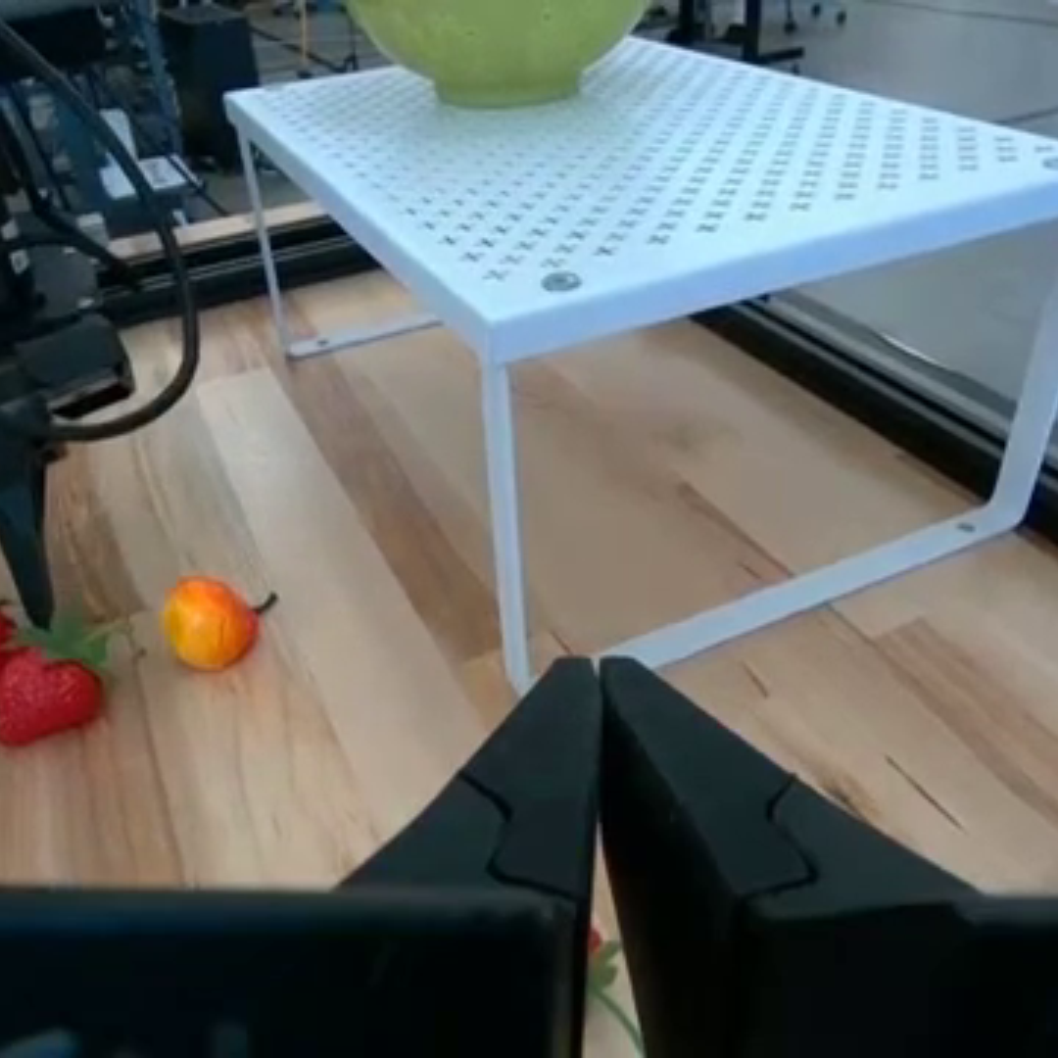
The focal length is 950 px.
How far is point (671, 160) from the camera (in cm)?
32.3
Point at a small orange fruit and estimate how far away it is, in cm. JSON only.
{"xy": [207, 618], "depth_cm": 32.6}
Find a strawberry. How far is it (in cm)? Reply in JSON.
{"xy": [45, 689], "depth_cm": 30.2}
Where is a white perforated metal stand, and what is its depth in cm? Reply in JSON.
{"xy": [724, 180], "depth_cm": 30.1}
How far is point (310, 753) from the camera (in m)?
0.301
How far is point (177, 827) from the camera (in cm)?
28.1
